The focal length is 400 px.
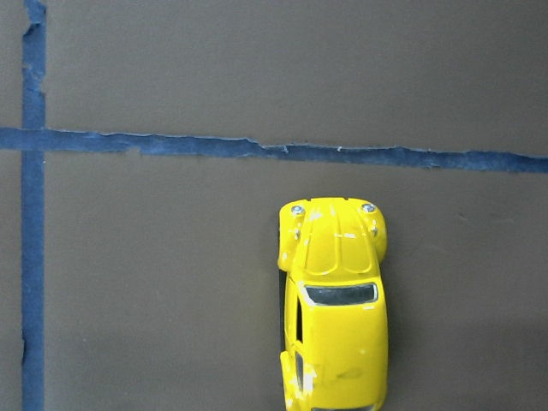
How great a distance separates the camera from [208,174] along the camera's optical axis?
18.6 cm

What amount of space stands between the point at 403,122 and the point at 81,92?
0.493 ft

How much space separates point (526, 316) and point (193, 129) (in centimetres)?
19.0

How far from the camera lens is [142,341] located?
0.19 m

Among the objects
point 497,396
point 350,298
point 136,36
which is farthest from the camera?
point 497,396

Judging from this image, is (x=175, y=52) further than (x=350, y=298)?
Yes

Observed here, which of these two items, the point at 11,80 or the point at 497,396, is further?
the point at 497,396

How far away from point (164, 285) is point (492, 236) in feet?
0.53

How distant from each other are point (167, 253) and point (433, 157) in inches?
5.33

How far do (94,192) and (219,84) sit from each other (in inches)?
2.99

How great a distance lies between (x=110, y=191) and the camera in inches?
7.21

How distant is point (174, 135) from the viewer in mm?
184

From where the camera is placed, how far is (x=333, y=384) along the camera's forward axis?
0.16 m

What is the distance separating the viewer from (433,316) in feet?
0.65

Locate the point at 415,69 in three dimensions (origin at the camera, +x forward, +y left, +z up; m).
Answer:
(0.191, -0.068, 0.066)

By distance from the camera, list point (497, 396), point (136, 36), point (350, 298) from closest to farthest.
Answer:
point (350, 298) → point (136, 36) → point (497, 396)

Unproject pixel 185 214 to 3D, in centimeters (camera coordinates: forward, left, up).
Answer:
(18.6, 4.2, -0.3)

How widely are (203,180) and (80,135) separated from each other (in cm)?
5.8

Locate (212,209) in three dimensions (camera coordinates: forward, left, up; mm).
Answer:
(187, 29, -1)

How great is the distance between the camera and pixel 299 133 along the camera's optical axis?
18.8cm

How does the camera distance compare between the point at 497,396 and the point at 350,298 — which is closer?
the point at 350,298

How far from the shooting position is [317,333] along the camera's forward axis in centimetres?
15.6

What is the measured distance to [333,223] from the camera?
6.63 inches
